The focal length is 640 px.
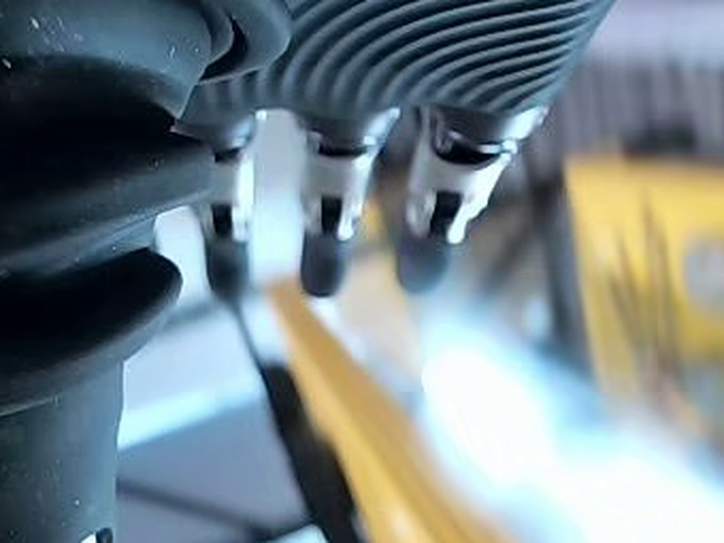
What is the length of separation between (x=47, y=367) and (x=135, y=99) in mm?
26

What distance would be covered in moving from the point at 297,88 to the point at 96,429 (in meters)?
0.078

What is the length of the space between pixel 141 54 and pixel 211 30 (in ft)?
0.048

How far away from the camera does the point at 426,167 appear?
0.180 m

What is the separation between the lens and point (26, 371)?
0.165ft

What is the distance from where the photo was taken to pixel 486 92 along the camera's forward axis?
125mm

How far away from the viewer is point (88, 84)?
0.177 ft

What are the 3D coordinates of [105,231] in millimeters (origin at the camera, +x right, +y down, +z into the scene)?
(-23, -4, 56)

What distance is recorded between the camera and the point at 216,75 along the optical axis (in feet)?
0.290

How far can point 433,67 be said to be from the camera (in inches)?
4.45

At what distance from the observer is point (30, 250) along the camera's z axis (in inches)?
1.93

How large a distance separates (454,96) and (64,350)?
91 millimetres

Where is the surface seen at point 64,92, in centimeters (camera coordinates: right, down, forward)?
(-2.4, -1.5, 5.2)

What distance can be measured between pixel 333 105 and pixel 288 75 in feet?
0.036

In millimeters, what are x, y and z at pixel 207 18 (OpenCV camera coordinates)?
(-16, -26, 69)

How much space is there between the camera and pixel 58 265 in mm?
55

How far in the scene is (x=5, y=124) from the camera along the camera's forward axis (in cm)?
4.9
